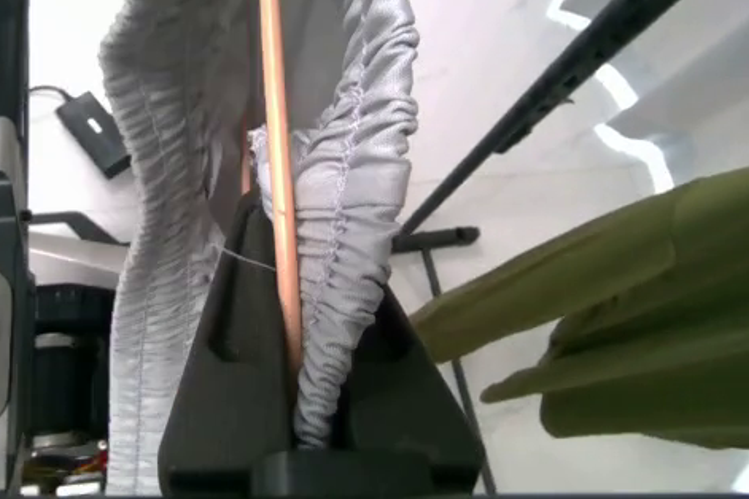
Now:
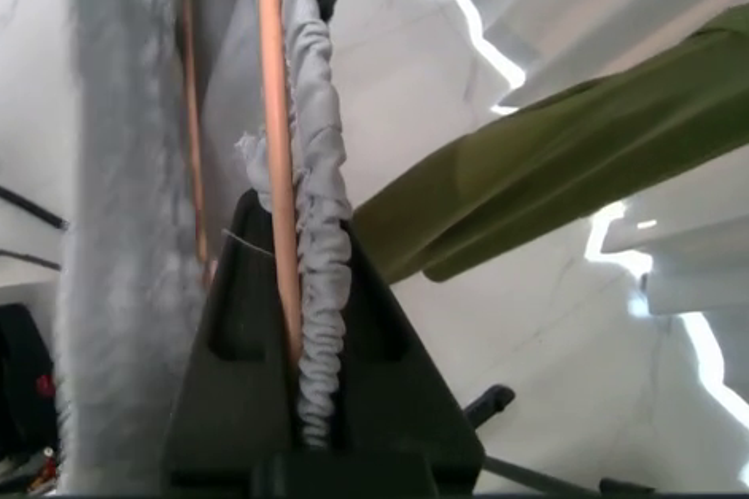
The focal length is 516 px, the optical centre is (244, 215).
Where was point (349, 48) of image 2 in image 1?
[517, 175]
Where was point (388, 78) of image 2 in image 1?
[552, 217]
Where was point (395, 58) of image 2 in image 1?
[565, 199]
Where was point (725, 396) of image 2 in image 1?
out of view
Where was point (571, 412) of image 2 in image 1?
out of view
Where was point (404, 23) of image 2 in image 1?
[585, 168]
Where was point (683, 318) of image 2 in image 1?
out of view
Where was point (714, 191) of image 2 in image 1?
out of view
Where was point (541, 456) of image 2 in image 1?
out of view
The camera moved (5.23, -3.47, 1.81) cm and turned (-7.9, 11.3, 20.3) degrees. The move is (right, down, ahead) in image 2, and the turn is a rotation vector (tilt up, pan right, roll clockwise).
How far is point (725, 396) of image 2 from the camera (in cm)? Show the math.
Match in image 1: out of view, so can't triangulate
Depth ≈ 117.8 cm
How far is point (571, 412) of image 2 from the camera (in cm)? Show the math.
Match in image 1: out of view, so can't triangulate
Depth ≈ 113.0 cm
